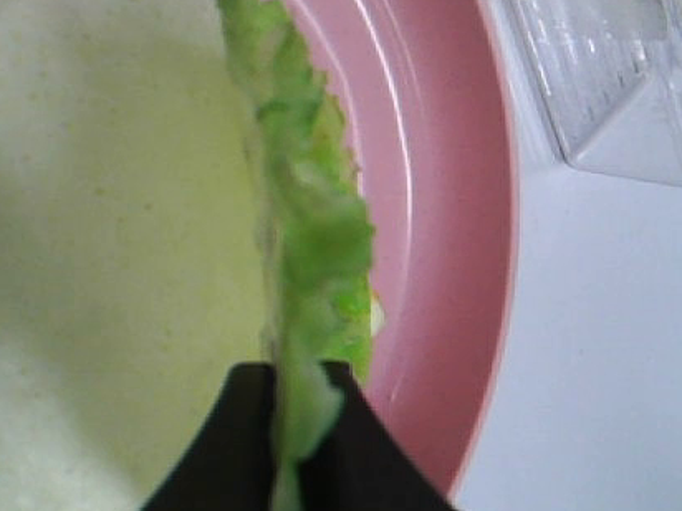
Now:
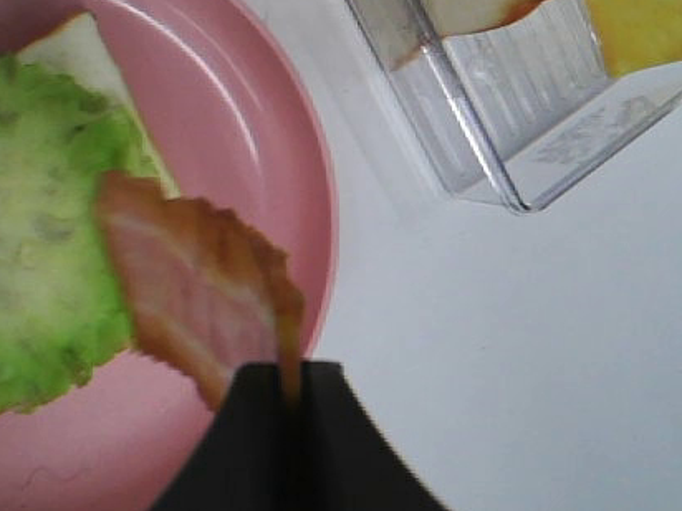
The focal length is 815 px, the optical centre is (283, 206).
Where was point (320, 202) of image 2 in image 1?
[487, 187]
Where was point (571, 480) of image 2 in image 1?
[639, 486]
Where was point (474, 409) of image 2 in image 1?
[566, 425]
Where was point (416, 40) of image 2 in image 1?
out of view
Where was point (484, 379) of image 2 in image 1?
[576, 387]
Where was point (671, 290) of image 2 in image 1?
out of view
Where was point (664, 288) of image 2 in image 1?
out of view
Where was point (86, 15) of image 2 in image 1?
out of view
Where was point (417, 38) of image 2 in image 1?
out of view
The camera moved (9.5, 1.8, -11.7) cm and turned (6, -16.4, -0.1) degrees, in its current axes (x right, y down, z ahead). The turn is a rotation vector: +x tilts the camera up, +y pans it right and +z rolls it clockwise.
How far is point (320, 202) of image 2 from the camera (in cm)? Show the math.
Same point in image 1: (487, 187)
Lens distortion: small
With the camera's turn undone = (487, 187) rotated by (-6, 16.4, 0.1) degrees = (764, 277)
Shift in x = 764 - 320 = 444 px
Pixels from centre = 764 - 283 = 481 px
Depth = (focal length · move right - pixels from centre · move ahead) / shift = (815 · 9.5 - 481 · (-11.7)) / 444 = (7742.5 - (-5627.7)) / 444 = 13370.2 / 444 = 30.1 cm
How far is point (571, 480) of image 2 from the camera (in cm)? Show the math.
Same point in image 1: (639, 486)
Lens distortion: small
With the camera's turn undone = (639, 486) rotated by (-6, 16.4, 0.1) degrees = (995, 656)
Shift in x = 995 - 571 = 424 px
Pixels from centre = 995 - 283 = 712 px
Depth = (focal length · move right - pixels from centre · move ahead) / shift = (815 · 9.5 - 712 · (-11.7)) / 424 = (7742.5 - (-8330.4)) / 424 = 16072.9 / 424 = 37.9 cm
